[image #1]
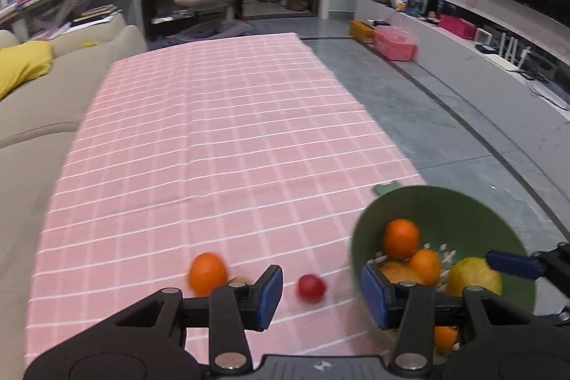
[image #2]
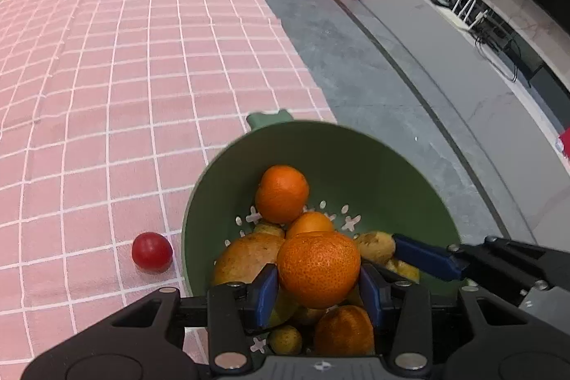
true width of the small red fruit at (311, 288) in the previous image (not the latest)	3.1 centimetres
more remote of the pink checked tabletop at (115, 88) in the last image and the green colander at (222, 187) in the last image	The pink checked tabletop
